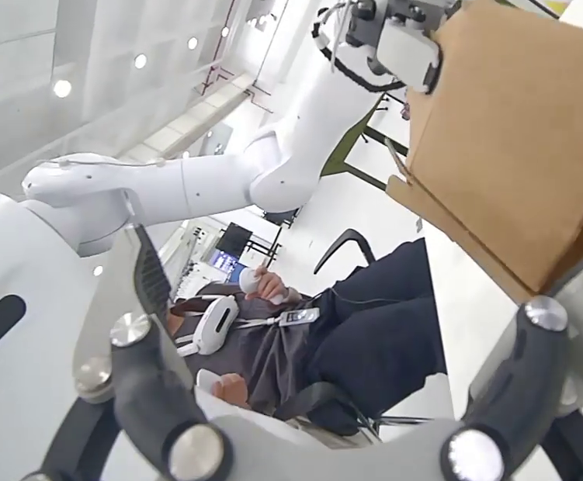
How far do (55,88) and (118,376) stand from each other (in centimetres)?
571.5

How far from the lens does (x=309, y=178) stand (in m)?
0.510

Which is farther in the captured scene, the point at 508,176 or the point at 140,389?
the point at 508,176

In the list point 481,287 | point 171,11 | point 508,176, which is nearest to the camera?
point 508,176

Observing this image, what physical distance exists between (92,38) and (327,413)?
5.339 metres

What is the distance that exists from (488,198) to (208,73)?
775.4 cm

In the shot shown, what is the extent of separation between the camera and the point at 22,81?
4.302 metres

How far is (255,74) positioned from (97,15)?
2.893 metres

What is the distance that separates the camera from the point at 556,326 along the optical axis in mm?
70

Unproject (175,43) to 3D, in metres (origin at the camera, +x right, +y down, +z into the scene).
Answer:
(-1.894, -3.141, 5.858)

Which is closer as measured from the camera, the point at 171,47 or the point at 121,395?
the point at 121,395

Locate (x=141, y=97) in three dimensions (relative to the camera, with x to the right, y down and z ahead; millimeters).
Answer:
(-2359, -2239, 5913)

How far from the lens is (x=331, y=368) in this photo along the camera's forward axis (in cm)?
89.2

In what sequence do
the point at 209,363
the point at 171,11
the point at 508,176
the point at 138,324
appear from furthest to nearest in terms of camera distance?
the point at 171,11 > the point at 209,363 > the point at 508,176 > the point at 138,324

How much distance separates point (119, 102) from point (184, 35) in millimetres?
1493

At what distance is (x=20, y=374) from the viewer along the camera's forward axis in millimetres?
339

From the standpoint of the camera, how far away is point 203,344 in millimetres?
1002

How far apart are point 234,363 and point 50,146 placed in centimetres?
501.7

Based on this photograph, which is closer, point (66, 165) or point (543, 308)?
point (543, 308)

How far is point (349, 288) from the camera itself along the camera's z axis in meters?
0.987

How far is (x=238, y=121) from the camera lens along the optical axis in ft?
22.538

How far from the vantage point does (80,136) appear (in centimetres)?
530.9

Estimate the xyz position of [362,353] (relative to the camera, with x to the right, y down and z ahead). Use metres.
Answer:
(0.152, 0.249, 0.836)
